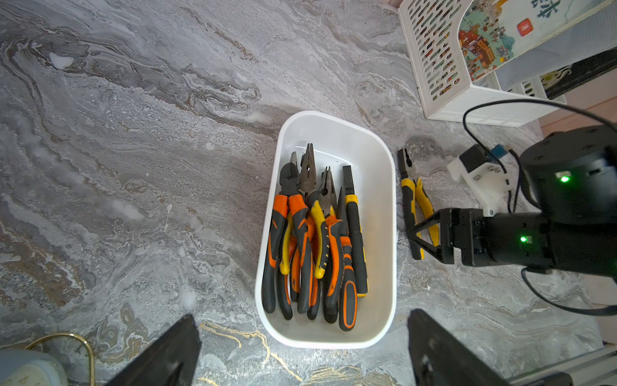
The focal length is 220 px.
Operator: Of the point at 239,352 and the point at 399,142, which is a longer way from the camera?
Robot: the point at 399,142
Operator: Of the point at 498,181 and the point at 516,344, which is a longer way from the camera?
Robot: the point at 516,344
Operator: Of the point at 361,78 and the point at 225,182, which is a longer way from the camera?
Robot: the point at 361,78
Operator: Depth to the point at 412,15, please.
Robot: 44.8 centimeters
